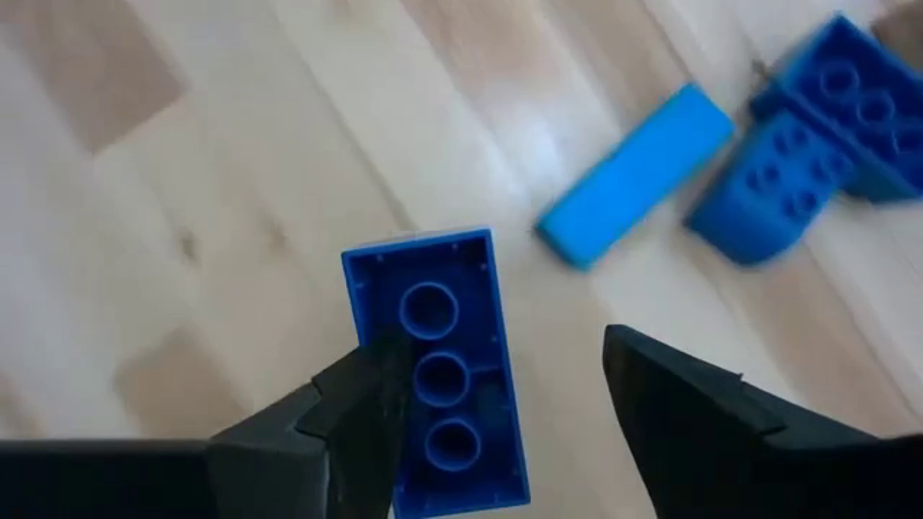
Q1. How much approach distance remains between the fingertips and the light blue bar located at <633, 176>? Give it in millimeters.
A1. 71 millimeters

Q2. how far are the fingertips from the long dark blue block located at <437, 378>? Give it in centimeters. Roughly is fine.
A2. 2 centimeters

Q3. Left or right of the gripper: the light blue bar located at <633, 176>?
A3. right

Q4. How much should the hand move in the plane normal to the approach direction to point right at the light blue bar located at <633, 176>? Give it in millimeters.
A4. right by 48 millimeters / up by 25 millimeters

